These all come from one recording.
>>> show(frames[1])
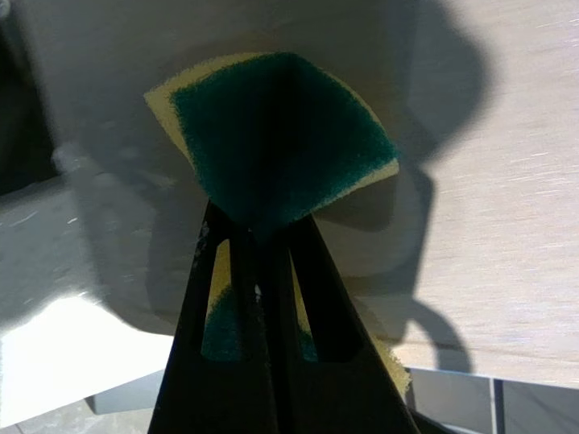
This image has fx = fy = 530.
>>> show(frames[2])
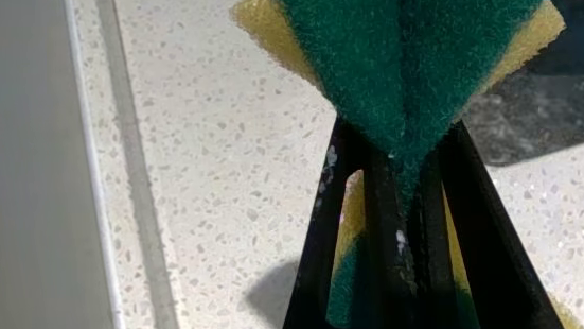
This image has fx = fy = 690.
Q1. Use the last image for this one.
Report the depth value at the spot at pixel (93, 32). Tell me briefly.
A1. Roughly 335 mm from the viewpoint.

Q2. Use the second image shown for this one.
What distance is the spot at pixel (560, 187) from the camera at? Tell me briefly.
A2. 322 mm.

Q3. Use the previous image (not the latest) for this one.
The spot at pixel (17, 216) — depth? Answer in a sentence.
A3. I'd say 191 mm.

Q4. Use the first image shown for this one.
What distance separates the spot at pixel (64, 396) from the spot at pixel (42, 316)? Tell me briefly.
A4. Roughly 43 mm in a straight line.

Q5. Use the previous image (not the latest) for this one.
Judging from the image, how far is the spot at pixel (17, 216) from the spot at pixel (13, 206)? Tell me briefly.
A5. Around 4 mm.

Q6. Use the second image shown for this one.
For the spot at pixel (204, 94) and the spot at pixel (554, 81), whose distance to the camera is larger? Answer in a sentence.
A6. The spot at pixel (554, 81), it's more distant.

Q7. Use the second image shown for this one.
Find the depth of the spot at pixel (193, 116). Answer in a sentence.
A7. It's about 360 mm away.

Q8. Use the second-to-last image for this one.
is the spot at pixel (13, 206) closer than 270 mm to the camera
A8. yes

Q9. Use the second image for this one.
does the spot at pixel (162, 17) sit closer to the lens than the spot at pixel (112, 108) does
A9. no

